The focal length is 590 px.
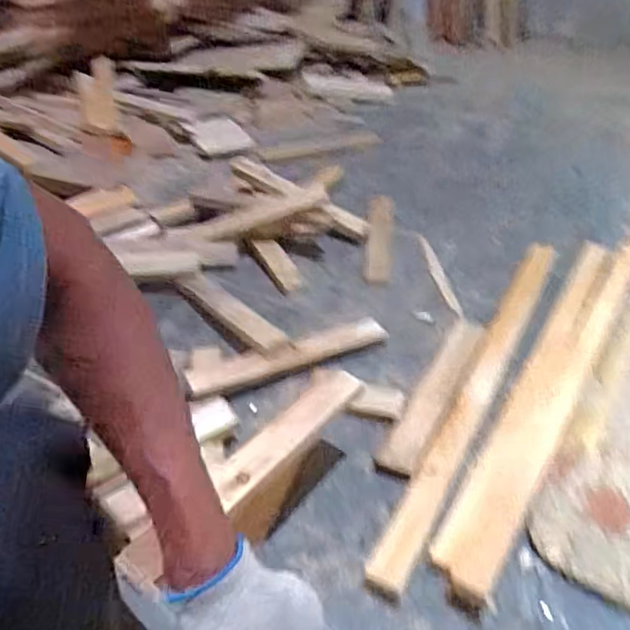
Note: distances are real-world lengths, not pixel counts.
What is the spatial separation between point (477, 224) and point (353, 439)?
55.2cm

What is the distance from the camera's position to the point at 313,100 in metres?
1.556

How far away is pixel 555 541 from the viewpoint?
575mm

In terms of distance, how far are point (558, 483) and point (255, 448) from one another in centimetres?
32.6

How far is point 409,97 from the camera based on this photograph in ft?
5.342

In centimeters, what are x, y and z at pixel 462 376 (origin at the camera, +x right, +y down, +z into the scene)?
(18.7, 7.7, 74.6)

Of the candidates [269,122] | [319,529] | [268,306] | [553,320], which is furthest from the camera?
[269,122]

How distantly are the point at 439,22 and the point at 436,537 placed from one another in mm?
2049

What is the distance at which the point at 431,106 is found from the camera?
1571 mm

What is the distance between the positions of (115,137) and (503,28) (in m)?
1.572

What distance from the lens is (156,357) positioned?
424 mm

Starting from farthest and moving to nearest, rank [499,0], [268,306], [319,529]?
[499,0] → [268,306] → [319,529]

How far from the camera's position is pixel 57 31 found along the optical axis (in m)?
1.639

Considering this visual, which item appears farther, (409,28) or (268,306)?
(409,28)

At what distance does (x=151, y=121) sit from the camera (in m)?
1.369

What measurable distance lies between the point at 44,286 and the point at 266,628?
0.248m

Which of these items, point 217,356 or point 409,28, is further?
point 409,28

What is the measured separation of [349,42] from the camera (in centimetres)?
193.6

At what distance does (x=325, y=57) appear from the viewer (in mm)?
1750

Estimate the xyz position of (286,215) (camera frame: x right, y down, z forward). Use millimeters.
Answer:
(-46, -164, 969)

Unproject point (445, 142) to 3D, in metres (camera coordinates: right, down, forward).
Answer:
(0.314, -0.413, 1.408)

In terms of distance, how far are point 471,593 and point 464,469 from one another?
13.0 centimetres

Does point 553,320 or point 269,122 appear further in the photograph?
point 269,122
